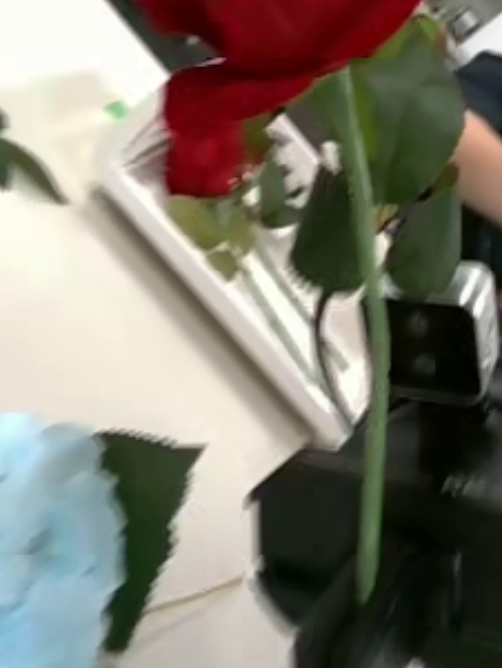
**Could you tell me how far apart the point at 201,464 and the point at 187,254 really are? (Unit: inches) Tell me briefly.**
Taking depth into account, the point at 201,464 and the point at 187,254 are 7.2 inches apart.

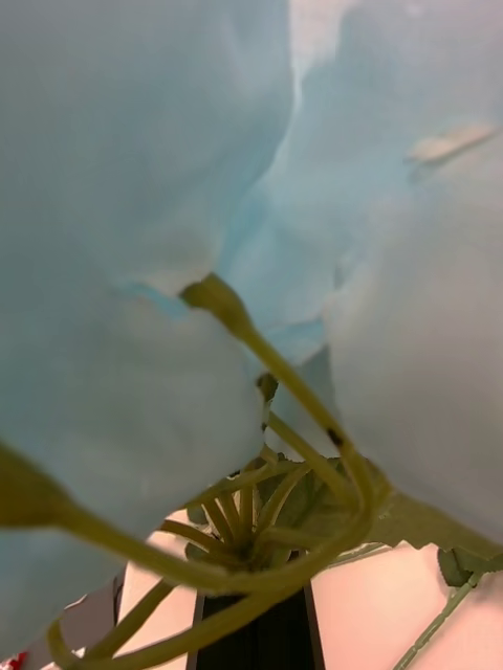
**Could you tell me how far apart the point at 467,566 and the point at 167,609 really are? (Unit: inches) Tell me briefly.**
Taking depth into account, the point at 467,566 and the point at 167,609 are 12.5 inches apart.

